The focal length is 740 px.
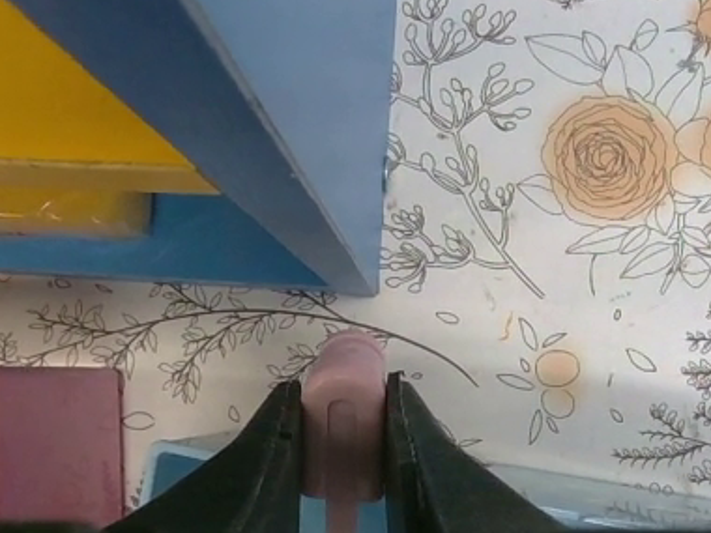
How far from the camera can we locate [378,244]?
218mm

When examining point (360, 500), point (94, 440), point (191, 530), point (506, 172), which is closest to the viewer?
point (191, 530)

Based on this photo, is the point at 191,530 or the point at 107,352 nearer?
the point at 191,530

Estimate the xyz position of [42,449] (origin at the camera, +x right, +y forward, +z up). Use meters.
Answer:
(-0.075, 0.173, -0.044)

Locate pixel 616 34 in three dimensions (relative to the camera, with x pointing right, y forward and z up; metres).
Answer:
(0.080, 0.228, 0.071)

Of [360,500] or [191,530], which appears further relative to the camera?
[360,500]

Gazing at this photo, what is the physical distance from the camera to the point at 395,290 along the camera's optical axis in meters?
0.223

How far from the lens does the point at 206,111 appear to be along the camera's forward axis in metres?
0.063

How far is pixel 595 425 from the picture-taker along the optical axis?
21.2cm

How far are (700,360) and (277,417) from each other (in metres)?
0.146

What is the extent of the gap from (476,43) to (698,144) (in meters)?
0.074

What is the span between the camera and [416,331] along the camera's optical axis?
0.724 ft

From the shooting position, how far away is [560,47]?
0.751 feet

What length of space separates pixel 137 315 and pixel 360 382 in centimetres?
12.2

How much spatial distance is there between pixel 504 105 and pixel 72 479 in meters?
0.164

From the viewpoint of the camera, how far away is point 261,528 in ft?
0.252

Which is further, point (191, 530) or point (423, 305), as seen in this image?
point (423, 305)

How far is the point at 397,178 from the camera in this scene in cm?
22.8

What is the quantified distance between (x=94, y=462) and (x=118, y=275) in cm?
5.6

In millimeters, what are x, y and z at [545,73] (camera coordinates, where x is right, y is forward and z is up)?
(58, 228, 59)

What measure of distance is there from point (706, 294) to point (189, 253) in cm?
15.2

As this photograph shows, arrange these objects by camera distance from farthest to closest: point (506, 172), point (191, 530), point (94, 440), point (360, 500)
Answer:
point (506, 172) > point (94, 440) > point (360, 500) > point (191, 530)

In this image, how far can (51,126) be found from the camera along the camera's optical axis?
3.40 inches
